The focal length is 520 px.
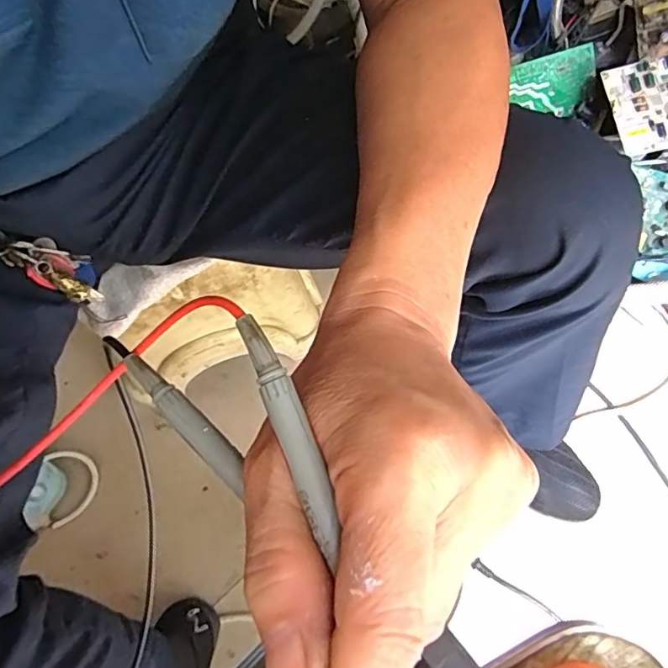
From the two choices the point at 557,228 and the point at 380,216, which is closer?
the point at 380,216

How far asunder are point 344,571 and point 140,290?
0.446m

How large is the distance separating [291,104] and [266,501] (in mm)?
296

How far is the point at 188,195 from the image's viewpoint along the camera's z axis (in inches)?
16.71

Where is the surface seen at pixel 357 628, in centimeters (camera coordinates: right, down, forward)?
(0.7, 6.9, 13.4)

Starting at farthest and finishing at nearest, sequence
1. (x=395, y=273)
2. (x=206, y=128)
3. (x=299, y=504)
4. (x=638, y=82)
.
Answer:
(x=638, y=82), (x=206, y=128), (x=395, y=273), (x=299, y=504)

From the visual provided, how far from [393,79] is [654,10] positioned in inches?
26.46

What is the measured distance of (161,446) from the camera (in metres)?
0.778

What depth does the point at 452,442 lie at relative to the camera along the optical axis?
147 mm

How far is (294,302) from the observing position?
2.299 feet

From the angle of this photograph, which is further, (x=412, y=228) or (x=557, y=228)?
(x=557, y=228)

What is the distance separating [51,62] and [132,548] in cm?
63.7

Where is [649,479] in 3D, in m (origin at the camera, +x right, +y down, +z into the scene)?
(0.436, 0.200, 0.697)

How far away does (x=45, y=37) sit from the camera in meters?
0.253

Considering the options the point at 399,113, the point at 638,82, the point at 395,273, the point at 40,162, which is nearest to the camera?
the point at 395,273

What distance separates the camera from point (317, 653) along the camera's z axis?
0.459 ft

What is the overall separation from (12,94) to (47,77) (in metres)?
0.023

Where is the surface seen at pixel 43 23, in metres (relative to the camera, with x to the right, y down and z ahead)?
(-0.137, -0.148, 0.248)

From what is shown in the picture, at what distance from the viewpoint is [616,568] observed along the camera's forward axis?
74.0 cm

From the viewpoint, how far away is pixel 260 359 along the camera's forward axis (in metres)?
0.166

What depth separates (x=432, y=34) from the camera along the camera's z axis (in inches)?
10.20

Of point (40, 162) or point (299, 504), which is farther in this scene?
point (40, 162)

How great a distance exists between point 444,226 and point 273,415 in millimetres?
123
